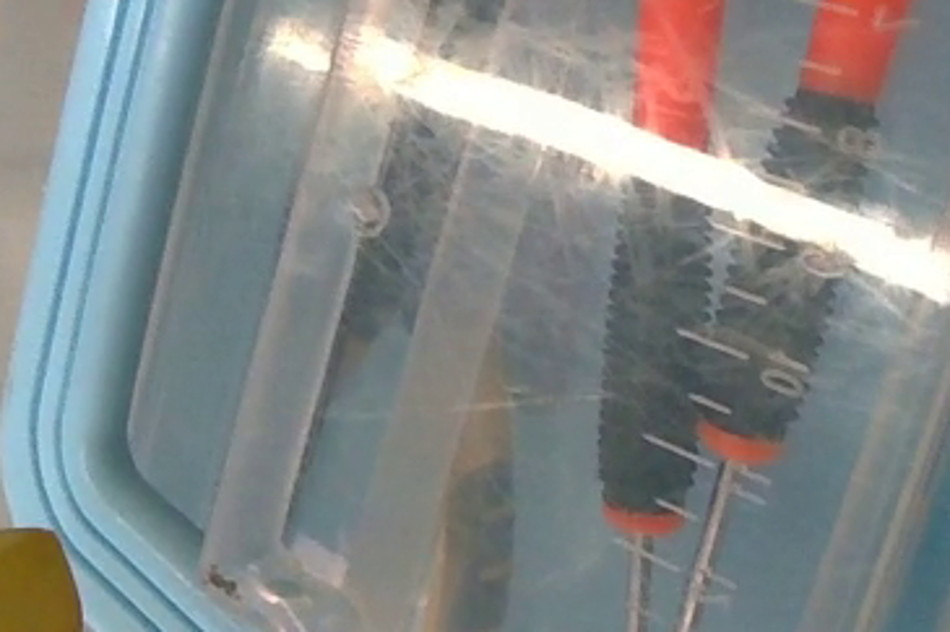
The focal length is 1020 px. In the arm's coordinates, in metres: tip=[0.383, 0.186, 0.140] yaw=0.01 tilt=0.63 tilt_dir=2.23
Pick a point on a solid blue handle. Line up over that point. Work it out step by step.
Solid blue handle: at (121, 185)
Spot straight below the gripper: (823, 379)
Error right in the image ≈ -0.065 m
Error up in the image ≈ 0.038 m
Image right, in the arm's axes = (cos(yaw), sin(yaw)) = (cos(0.01), sin(0.01)) = (1.000, 0.010)
Image up, in the arm's axes = (-sin(yaw), cos(yaw)) = (-0.010, 1.000)
Move = error right × image right + error up × image up = -0.065 × (1.000, 0.010) + 0.038 × (-0.010, 1.000) = (-0.065, 0.037) m
New position = tip + move = (0.383, 0.186) + (-0.065, 0.037) = (0.318, 0.223) m
Length of the move = √((-0.065)² + 0.037²) = 0.075 m
Lined up before the move (within 0.02 m)? 0.075 ≥ 0.02, so no
